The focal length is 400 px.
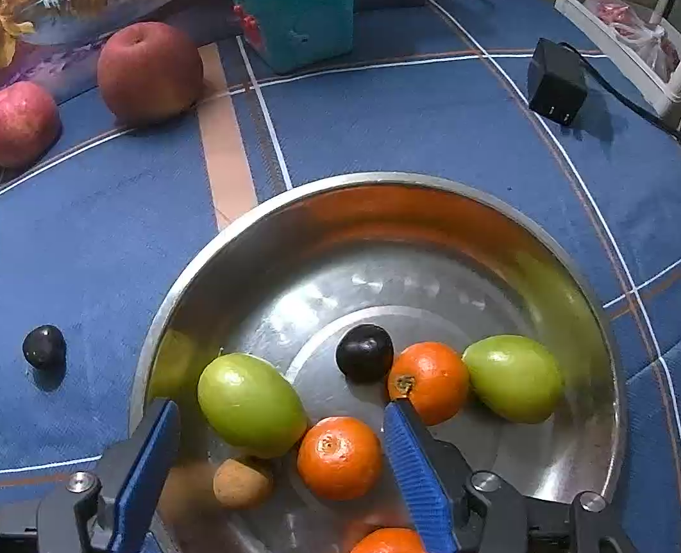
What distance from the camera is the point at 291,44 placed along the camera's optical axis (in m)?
0.251

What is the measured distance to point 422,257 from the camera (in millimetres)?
209

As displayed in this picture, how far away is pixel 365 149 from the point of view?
24.2 cm

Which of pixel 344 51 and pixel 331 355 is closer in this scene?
pixel 331 355

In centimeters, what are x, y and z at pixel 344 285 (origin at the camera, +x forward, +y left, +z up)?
(20.6, -0.2, -0.5)

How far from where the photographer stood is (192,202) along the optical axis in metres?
0.225

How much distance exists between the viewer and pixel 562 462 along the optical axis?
0.542 feet

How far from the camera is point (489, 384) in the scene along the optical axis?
162mm

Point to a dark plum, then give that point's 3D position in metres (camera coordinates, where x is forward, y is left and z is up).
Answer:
(364, 352), at (0.172, -0.011, -0.033)

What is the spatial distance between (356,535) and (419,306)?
0.392 ft

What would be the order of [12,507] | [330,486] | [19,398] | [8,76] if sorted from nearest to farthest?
[12,507]
[330,486]
[19,398]
[8,76]

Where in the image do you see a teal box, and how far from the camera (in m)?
[297, 15], 0.229 m

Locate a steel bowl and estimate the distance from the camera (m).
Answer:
[569, 441], 0.168 m

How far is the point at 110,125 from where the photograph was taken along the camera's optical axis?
0.255 m

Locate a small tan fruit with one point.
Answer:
(242, 482)

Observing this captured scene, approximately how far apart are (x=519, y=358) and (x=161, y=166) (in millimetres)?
238

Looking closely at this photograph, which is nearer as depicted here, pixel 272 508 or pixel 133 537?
pixel 133 537

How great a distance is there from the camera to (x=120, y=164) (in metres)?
0.238

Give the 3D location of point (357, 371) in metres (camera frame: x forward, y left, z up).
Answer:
(0.175, -0.008, -0.043)

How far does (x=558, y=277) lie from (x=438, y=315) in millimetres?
69

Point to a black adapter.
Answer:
[556,82]

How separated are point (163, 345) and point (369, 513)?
0.126m
